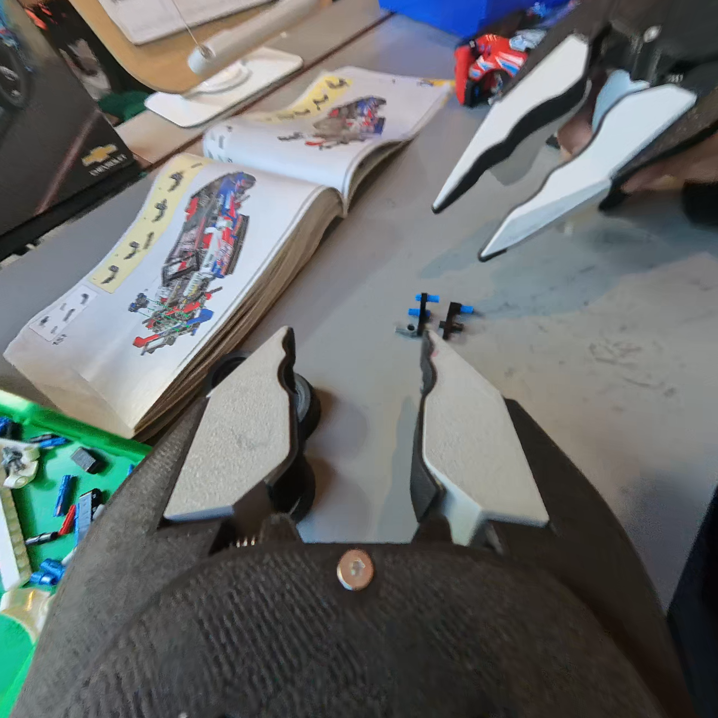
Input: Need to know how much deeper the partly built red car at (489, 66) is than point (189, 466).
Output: 22.8 cm
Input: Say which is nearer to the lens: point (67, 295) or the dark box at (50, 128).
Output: point (67, 295)
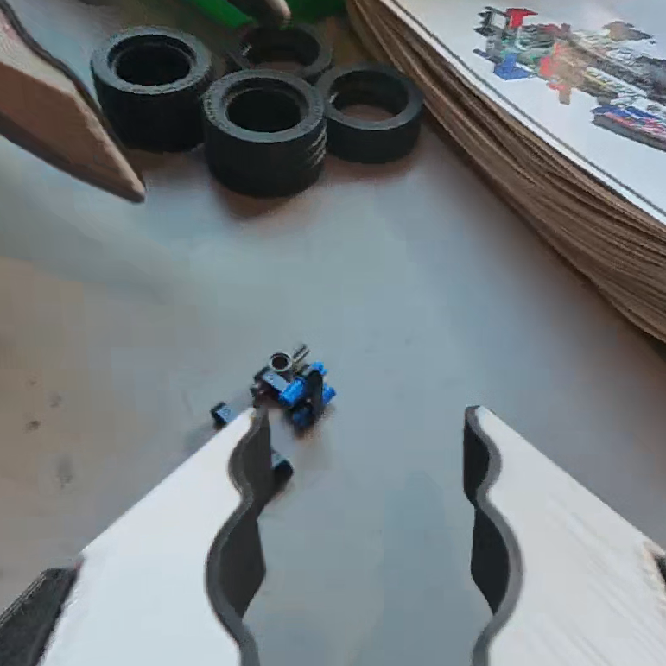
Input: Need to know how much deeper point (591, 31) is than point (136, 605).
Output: 23.6 cm
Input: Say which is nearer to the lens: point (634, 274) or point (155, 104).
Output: point (634, 274)
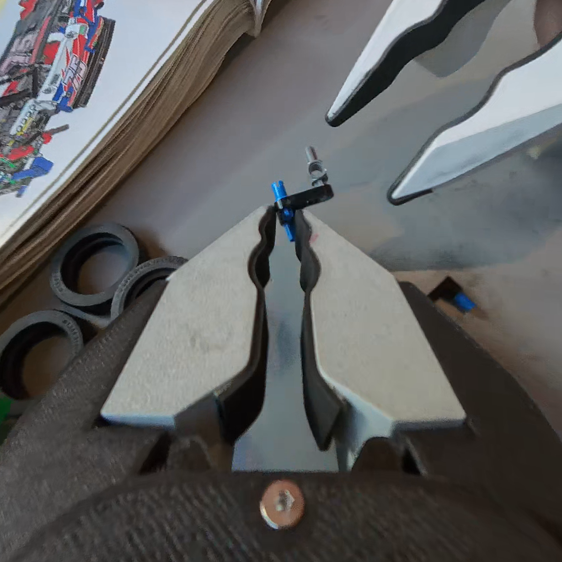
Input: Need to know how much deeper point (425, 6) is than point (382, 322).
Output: 3.5 cm
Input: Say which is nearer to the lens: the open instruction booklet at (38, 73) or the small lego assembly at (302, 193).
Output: the small lego assembly
